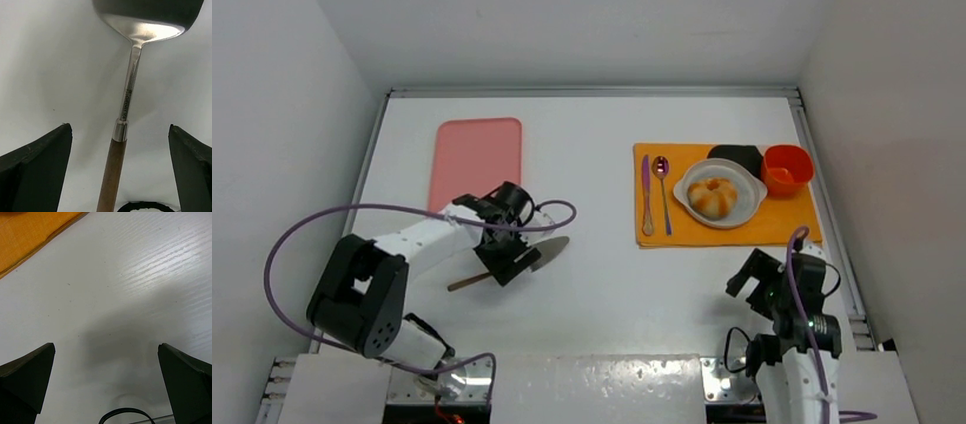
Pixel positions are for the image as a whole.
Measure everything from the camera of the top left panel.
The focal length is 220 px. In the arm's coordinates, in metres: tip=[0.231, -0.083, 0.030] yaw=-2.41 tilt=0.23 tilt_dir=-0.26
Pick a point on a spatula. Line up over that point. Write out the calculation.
Spatula: at (126, 94)
Where the gripper would land: (123, 112)
Error right in the image ≈ 0.001 m
Error up in the image ≈ 0.013 m
Image right, in the arm's axes = (cos(yaw), sin(yaw)) = (cos(-2.41), sin(-2.41)) = (-0.744, -0.668)
Image up, in the arm's axes = (-sin(yaw), cos(yaw)) = (0.668, -0.744)
Move = error right × image right + error up × image up = 0.001 × (-0.744, -0.668) + 0.013 × (0.668, -0.744) = (0.008, -0.010) m
Goal = tip + move = (0.231, -0.083) + (0.008, -0.010) = (0.239, -0.093) m
Distance to move = √(0.008² + (-0.010)²) = 0.013 m
Lined up before moving (within 0.02 m)? 0.013 < 0.02, so yes
